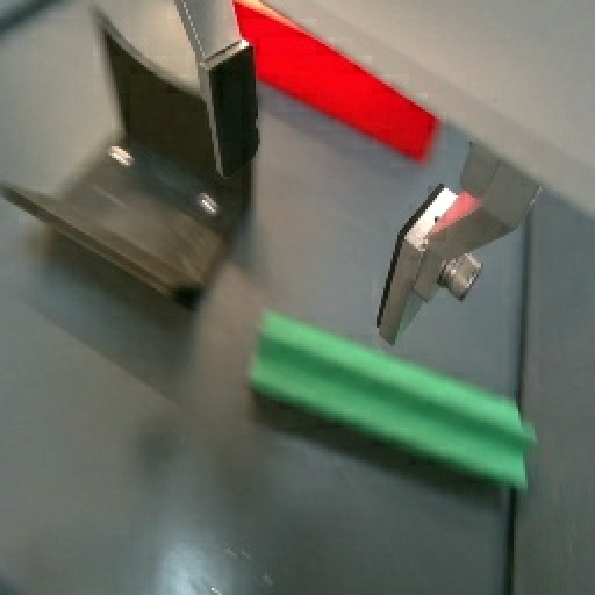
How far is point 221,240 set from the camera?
0.253m

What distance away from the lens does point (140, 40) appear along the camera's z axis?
1.194ft

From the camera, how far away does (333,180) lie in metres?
0.304

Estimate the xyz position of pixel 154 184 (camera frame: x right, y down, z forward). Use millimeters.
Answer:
(-101, -63, 268)

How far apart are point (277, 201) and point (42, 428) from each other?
189 mm

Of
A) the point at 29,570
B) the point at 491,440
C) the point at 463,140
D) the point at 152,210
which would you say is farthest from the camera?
the point at 463,140

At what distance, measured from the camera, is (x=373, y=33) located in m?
0.074

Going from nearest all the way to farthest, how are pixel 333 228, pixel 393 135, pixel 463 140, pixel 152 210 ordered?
1. pixel 152 210
2. pixel 333 228
3. pixel 393 135
4. pixel 463 140

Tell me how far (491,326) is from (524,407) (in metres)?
0.050

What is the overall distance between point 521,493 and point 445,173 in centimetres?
21.1

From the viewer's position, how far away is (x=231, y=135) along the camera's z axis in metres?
0.161

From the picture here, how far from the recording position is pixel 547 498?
18.6 cm

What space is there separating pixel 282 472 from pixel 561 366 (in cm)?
17.6

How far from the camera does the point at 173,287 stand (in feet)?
0.648

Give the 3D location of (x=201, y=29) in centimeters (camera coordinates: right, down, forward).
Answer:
(-3.4, -7.7, 13.8)

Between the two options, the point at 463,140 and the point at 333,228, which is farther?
the point at 463,140

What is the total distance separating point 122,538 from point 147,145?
0.212 m

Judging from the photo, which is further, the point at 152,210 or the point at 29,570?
the point at 152,210

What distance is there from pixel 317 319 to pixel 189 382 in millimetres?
86

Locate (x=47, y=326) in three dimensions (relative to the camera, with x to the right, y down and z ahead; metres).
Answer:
(-0.146, 0.013, 0.216)

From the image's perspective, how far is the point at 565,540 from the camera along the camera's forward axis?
0.173 meters

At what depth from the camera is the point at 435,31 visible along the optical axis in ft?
0.215

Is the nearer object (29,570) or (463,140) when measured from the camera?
(29,570)
